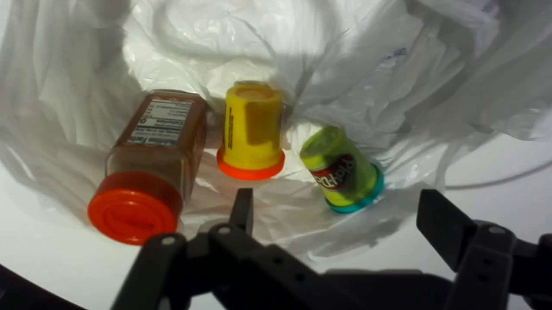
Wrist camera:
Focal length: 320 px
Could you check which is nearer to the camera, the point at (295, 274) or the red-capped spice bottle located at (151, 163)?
the point at (295, 274)

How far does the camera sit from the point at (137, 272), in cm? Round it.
9 cm

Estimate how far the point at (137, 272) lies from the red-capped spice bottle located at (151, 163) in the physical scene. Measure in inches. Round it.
3 in

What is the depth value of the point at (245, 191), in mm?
150 mm

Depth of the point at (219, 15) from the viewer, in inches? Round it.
8 in

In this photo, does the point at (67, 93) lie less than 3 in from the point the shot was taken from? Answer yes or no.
no

